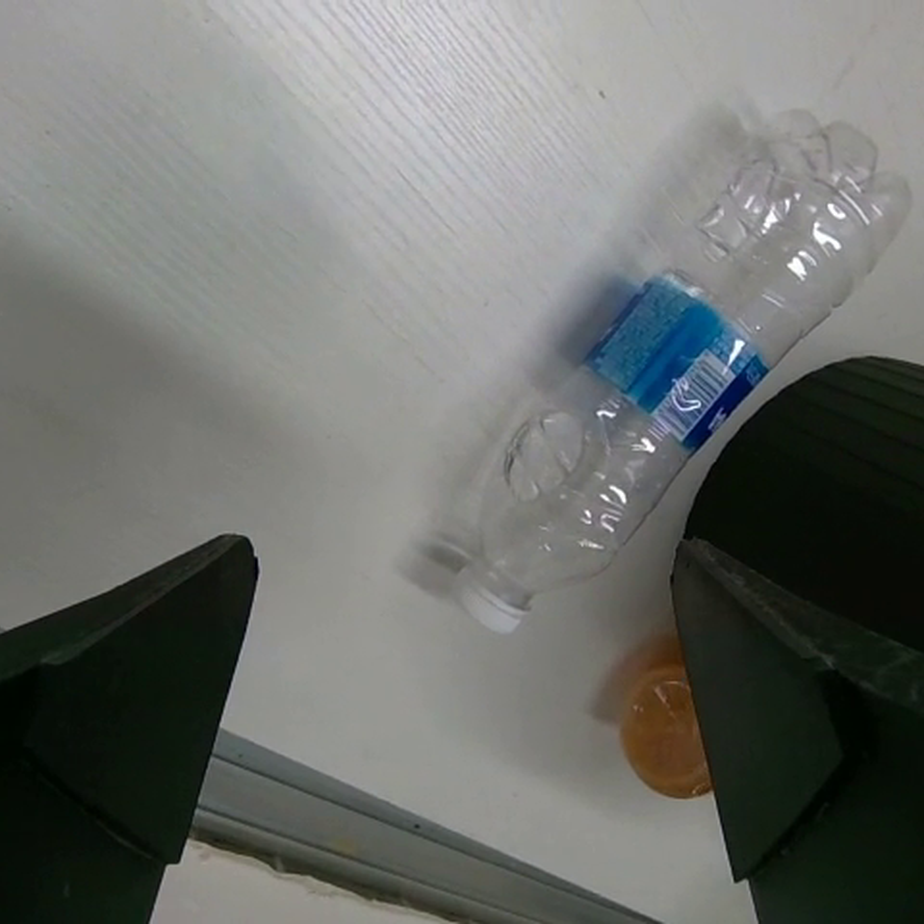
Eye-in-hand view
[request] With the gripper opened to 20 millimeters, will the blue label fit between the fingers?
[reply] No
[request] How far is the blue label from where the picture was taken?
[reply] 270 millimeters
